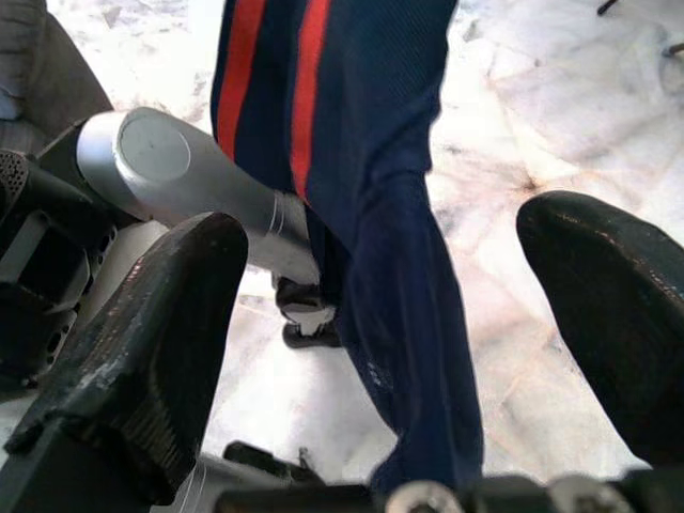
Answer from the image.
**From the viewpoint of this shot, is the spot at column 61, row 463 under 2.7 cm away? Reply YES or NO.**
NO

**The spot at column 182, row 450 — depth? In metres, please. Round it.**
0.07

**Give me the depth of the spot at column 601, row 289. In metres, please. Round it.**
0.08

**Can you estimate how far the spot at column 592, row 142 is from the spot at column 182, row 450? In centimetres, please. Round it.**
120

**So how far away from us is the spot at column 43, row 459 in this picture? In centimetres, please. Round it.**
6

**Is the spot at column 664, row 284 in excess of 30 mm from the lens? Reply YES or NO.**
YES

